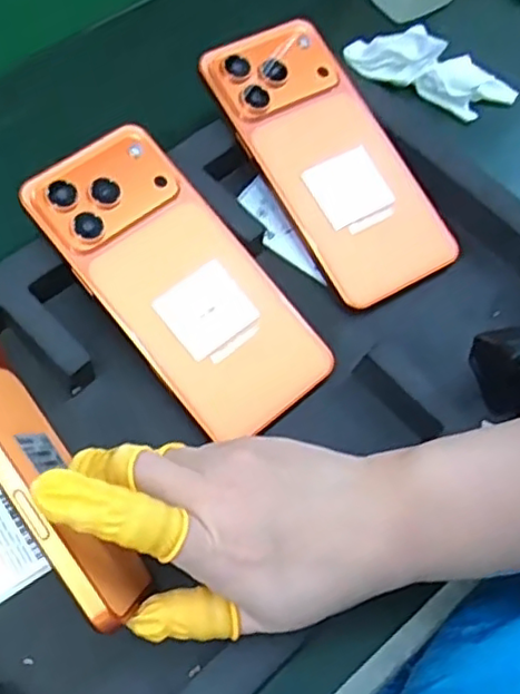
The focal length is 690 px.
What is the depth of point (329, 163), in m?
0.36
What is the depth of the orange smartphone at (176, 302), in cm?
33.3
